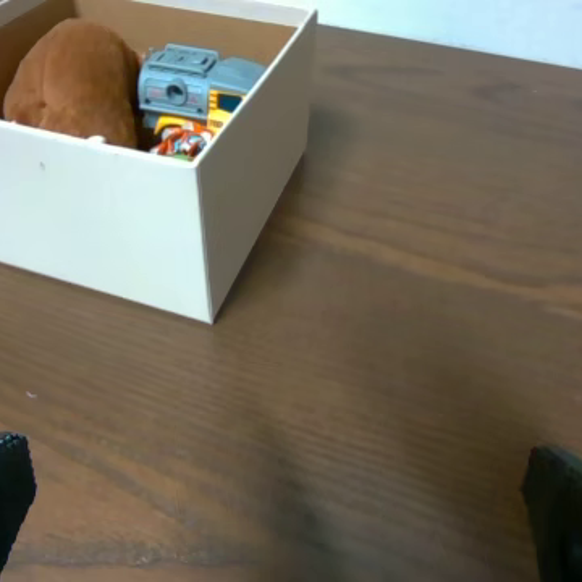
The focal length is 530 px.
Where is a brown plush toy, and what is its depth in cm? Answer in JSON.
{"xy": [71, 96], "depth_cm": 31.0}
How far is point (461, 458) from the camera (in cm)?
23.7
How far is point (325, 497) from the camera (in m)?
0.22
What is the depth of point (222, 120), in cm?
33.4
